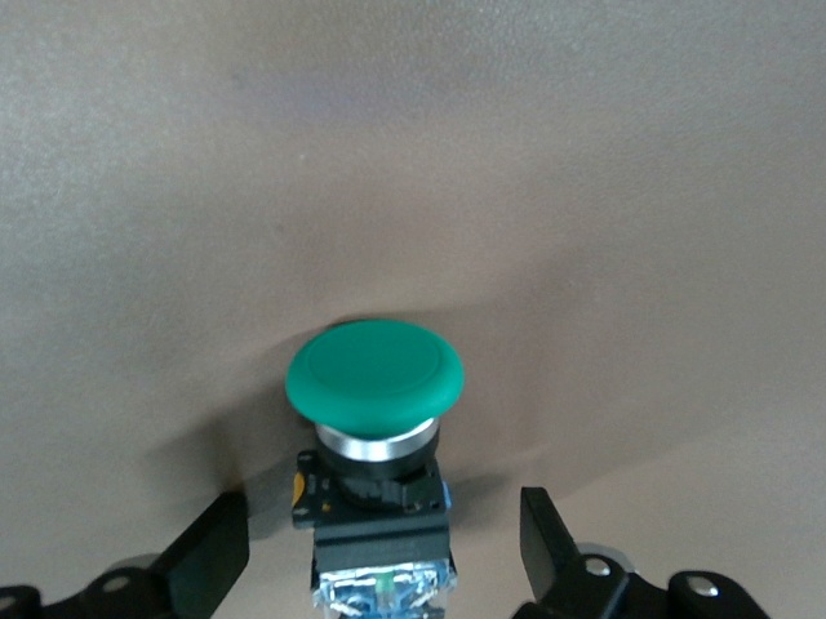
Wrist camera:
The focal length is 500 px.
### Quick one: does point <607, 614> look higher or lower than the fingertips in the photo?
lower

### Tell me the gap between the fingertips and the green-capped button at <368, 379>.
approx. 8cm

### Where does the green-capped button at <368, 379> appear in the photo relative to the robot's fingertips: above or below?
above

